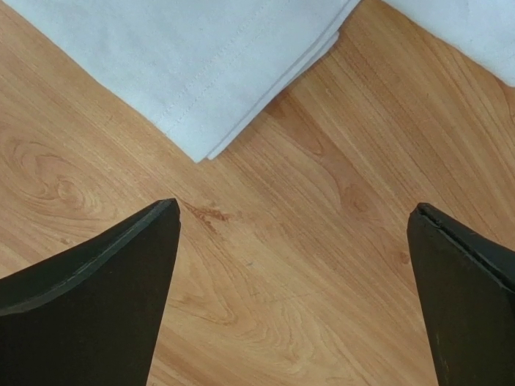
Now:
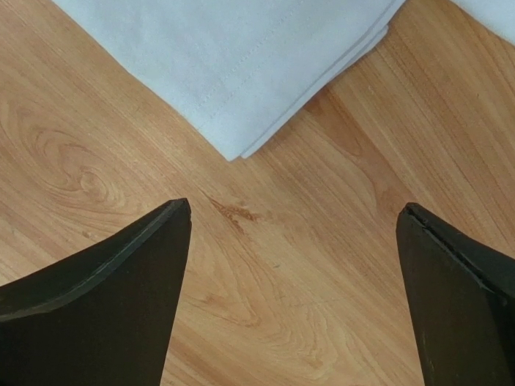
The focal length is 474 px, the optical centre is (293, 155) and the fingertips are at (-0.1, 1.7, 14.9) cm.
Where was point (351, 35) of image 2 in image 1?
[304, 41]
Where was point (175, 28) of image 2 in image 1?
[140, 40]
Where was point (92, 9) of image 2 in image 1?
[61, 24]
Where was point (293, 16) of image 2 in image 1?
[250, 26]
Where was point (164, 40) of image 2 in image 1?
[131, 51]
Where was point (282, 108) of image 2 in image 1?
[244, 110]
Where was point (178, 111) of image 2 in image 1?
[147, 118]
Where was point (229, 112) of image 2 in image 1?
[194, 116]
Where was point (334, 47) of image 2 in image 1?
[289, 54]
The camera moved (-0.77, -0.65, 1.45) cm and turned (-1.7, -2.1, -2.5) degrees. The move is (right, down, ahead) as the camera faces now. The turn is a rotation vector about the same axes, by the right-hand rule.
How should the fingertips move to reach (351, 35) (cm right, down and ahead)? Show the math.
In image 1: (304, 41)
Lens distortion: small
With the camera's turn undone = (304, 41) rotated by (1.7, 2.1, 2.5) degrees = (327, 27)
Parallax in x = 327 - 351 = -24 px
Pixels from centre = 327 - 293 = 34 px
Depth = (focal length * move right - pixels from centre * move ahead) / parallax = (474 * (-0.77) - 34 * 1.45) / (-24) = (-364.98 - 49.3) / (-24) = -414.28 / (-24) = 17.3 cm
Right of the camera = (x - centre x) * depth / focal length = (351 - 293) * 17.3 / 474 = 2.1 cm
Down from the camera = (y - centre y) * depth / focal length = (35 - 155) * 17.3 / 474 = -4.4 cm
Offset = (right, down, depth) - fingertips = (2.1, -4.4, 17.3) - (-0.1, 1.7, 14.9) = (2.2, -6.1, 2.4) cm
Would closing now pinch that exact spot? no
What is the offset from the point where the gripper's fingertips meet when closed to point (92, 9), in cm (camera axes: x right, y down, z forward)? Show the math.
In image 1: (61, 24)
Lens distortion: small
With the camera's turn undone = (61, 24) rotated by (1.7, 2.1, 2.5) degrees = (86, 2)
Parallax in y = 2 - 9 = -7 px, too small to triangulate
Depth by eye ~ 16.6 cm
Right of the camera = (x - centre x) * depth / focal length = (92 - 293) * 16.6 / 474 = -7.0 cm
Down from the camera = (y - centre y) * depth / focal length = (9 - 155) * 16.6 / 474 = -5.1 cm
Offset = (right, down, depth) - fingertips = (-7.0, -5.1, 16.6) - (-0.1, 1.7, 14.9) = (-6.9, -6.8, 1.7) cm
Would closing now pinch that exact spot? no
